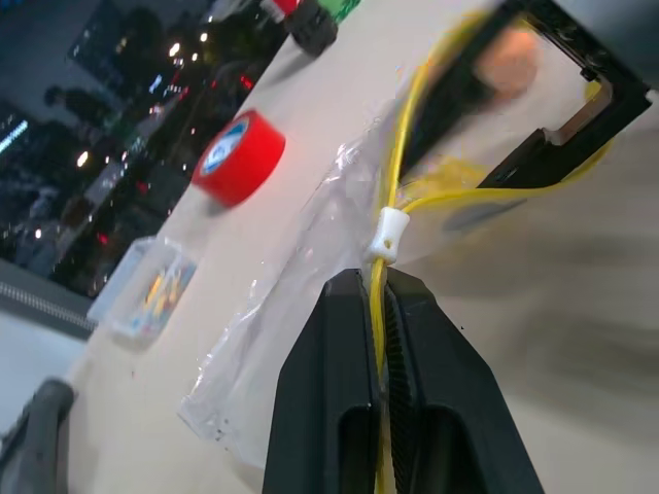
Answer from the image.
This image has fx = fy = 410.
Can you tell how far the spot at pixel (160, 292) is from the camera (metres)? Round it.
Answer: About 0.41 m.
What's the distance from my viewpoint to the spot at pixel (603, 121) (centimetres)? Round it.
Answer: That's 12 cm.
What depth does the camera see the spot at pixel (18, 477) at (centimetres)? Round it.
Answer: Depth: 33 cm.
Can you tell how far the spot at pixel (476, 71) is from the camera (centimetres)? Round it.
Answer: Close to 12 cm.
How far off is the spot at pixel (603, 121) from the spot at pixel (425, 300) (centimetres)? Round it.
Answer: Around 9 cm, point to point.
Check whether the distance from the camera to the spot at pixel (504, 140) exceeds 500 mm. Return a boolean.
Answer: False
